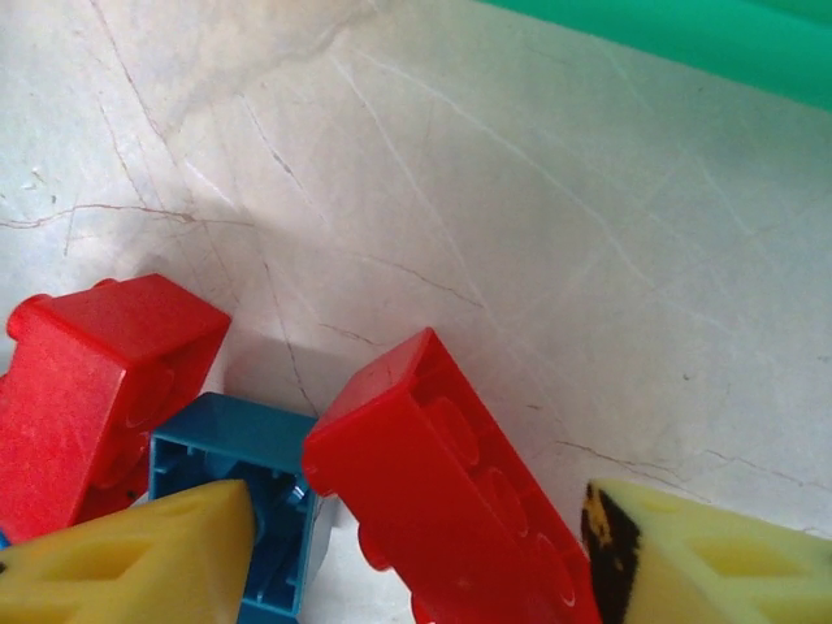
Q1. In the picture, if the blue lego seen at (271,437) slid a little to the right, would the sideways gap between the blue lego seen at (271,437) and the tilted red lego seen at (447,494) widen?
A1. No

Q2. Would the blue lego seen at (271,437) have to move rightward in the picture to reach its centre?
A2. Yes

